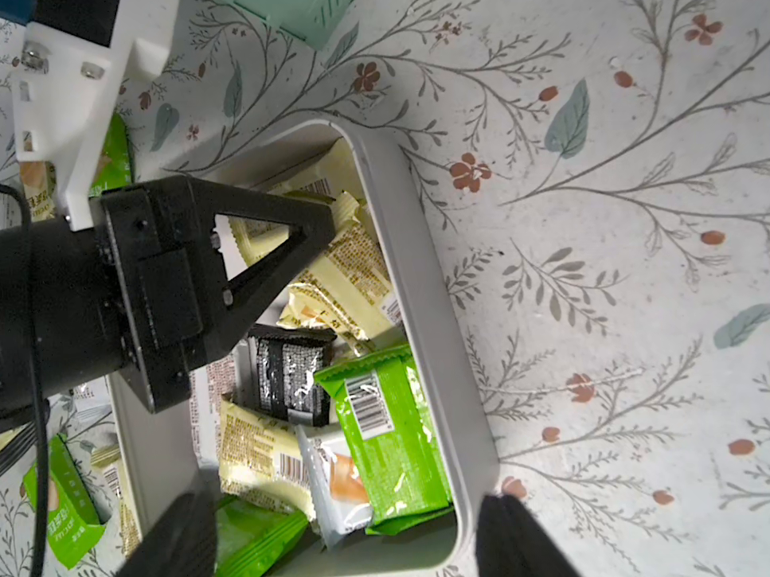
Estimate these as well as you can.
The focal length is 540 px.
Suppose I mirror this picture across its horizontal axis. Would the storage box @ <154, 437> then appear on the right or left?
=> Left.
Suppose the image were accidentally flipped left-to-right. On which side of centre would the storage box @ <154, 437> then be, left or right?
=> Right.
